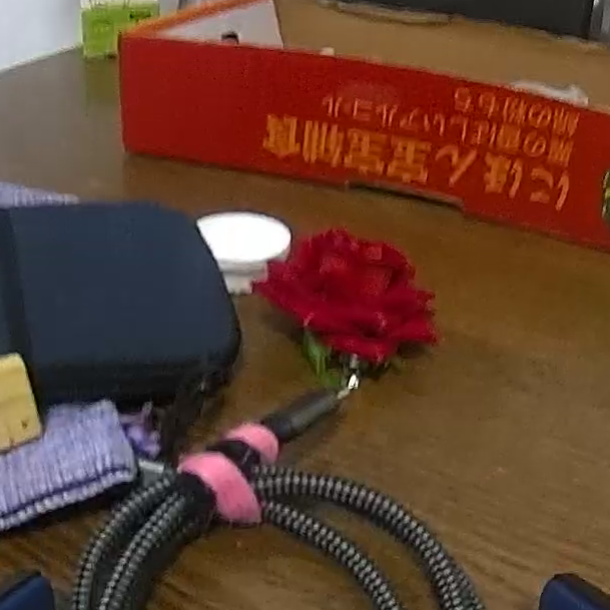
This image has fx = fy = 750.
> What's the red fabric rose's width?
4.6 cm
